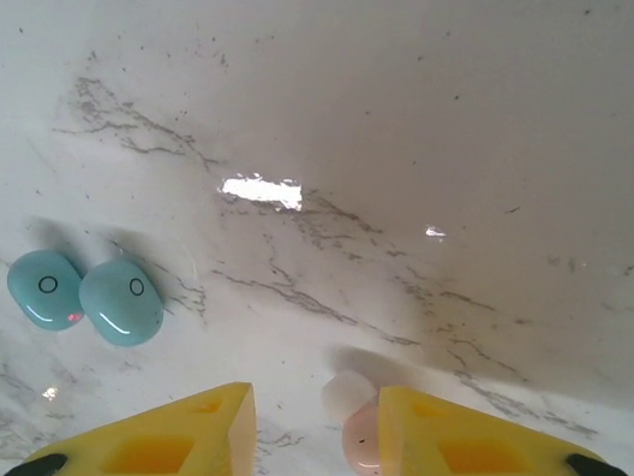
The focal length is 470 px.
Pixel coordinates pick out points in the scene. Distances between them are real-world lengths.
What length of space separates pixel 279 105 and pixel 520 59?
0.04 meters

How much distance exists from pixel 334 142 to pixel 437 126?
0.058 feet

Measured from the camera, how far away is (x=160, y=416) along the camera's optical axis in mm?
76

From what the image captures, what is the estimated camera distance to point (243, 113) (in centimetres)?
8.3

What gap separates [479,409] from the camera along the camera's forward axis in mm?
102

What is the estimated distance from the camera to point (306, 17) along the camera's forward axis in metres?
0.07

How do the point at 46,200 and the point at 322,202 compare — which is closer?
the point at 322,202

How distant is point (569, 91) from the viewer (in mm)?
64

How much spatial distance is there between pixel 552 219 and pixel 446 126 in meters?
0.02

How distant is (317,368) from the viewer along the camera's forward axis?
113mm

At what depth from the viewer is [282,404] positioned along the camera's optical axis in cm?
12.5

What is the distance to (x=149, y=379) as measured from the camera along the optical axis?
14.0 cm

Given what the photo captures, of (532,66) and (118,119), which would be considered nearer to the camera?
(532,66)

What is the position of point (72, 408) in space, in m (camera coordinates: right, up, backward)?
(-0.087, -0.060, -0.167)

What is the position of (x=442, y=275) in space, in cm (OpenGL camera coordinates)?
(2.3, -0.7, -8.7)

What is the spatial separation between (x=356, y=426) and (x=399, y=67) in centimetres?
7.6

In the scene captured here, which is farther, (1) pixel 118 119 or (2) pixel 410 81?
(1) pixel 118 119

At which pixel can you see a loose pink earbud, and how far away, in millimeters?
[357, 432], 104 millimeters
